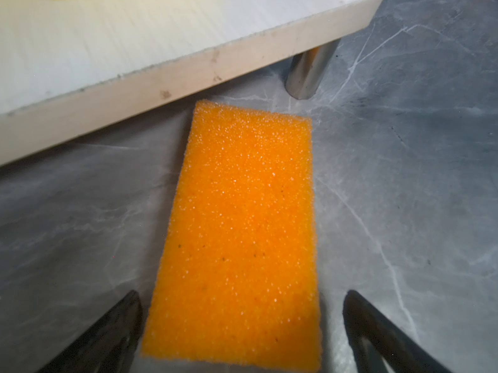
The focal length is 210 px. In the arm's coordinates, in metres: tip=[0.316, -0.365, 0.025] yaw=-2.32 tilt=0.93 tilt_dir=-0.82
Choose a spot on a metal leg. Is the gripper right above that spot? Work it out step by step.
Metal leg: pixel (308, 72)
Where the gripper would land: (241, 305)
Error right in the picture ≈ 0.044 m
Error up in the picture ≈ 0.129 m
Picture right, in the arm's axes = (cos(yaw), sin(yaw)) = (cos(-2.32), sin(-2.32)) = (-0.681, -0.732)
Picture up, in the arm's axes = (-sin(yaw), cos(yaw)) = (0.732, -0.681)
Move = error right * picture right + error up * picture up = 0.044 * (-0.681, -0.732) + 0.129 * (0.732, -0.681) = (0.064, -0.120) m
New position = tip + move = (0.316, -0.365) + (0.064, -0.120) = (0.380, -0.485) m
Distance to move = sqrt(0.064^2 + (-0.120)^2) = 0.136 m
Lined up (within 0.02 m)? 0.136 >= 0.02, so no
